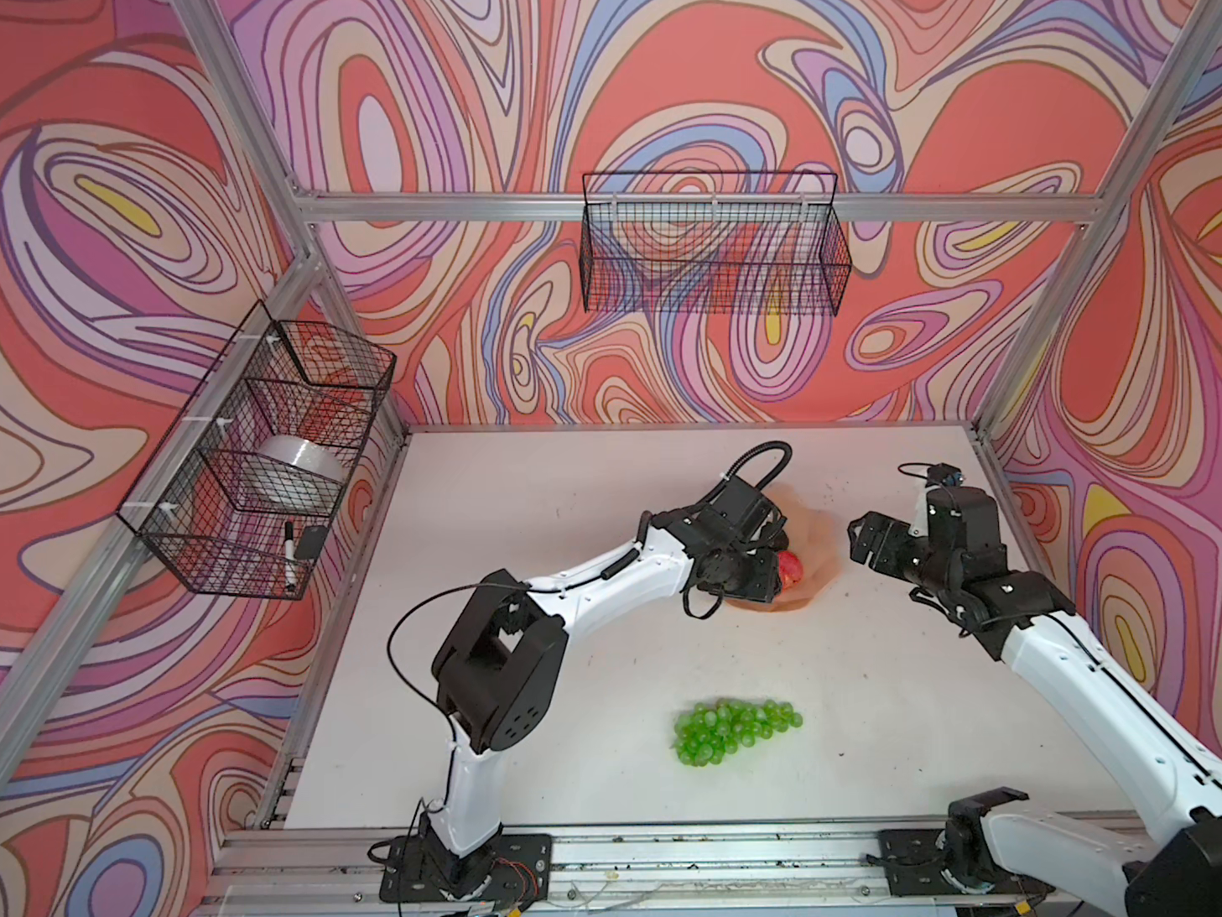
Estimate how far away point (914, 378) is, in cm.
121.5
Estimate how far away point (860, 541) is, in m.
0.750
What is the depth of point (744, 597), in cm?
80.1
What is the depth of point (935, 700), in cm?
88.5
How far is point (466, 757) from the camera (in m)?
0.540
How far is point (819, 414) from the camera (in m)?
1.280
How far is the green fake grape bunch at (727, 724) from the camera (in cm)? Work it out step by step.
Edge pixels: (675, 748), (779, 699)
True span ≈ 15.7 cm
Span in pixels = √((779 - 675)² + (748 - 699)²) = 115 px
Focal length ≈ 610 px
Depth = focal length × true span / span in pixels = 610 × 15.7 / 115 = 83.3 cm
